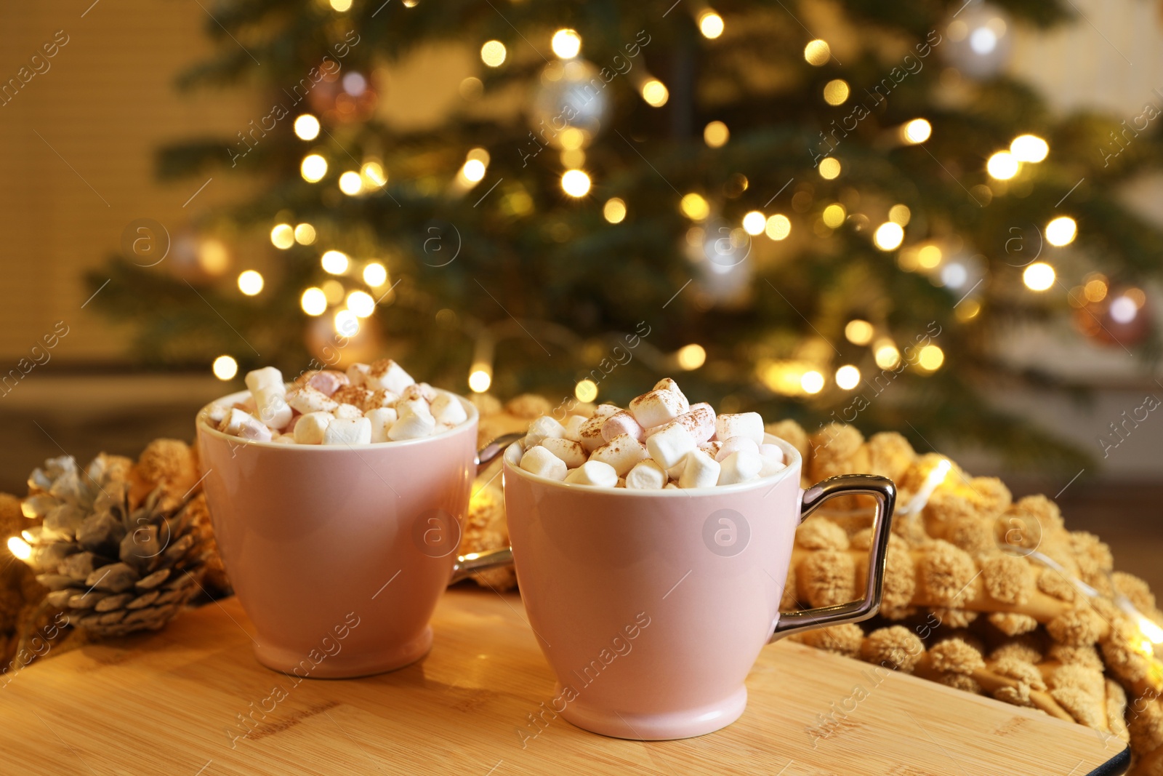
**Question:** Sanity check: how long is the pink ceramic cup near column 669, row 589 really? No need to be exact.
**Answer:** approx. 12 cm

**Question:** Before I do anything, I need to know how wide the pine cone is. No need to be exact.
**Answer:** approx. 6 cm

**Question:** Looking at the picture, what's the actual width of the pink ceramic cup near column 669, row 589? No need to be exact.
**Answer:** approx. 8 cm

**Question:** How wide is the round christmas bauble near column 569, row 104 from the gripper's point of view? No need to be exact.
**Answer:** approx. 6 cm

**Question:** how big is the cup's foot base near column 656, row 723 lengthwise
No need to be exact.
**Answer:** approx. 6 cm

